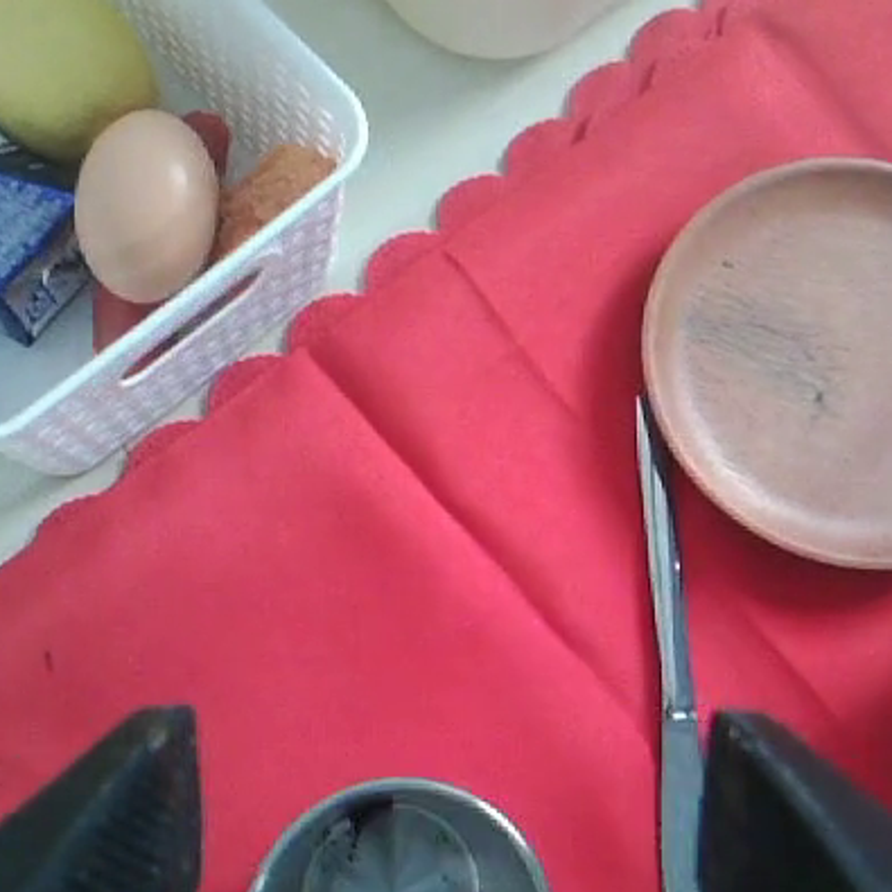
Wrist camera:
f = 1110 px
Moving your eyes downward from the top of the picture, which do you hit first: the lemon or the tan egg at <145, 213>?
the lemon
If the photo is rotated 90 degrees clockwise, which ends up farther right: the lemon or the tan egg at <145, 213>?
the lemon
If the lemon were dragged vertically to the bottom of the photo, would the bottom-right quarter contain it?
no
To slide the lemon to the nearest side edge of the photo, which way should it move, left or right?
left
